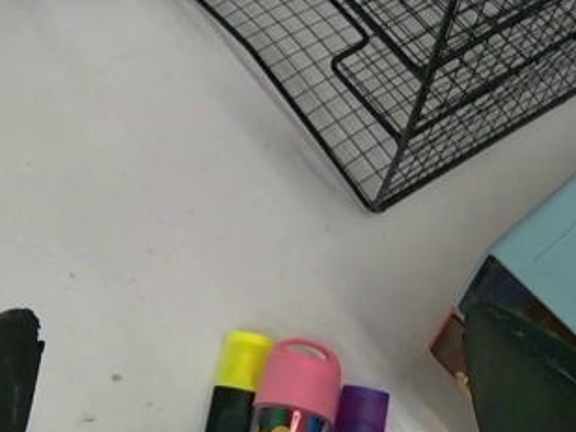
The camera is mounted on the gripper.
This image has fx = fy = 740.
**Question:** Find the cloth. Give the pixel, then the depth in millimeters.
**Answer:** not in view

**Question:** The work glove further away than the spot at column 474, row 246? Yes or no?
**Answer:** no work glove in this image

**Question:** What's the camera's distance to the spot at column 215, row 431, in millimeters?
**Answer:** 385

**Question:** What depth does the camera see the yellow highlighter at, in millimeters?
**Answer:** 386

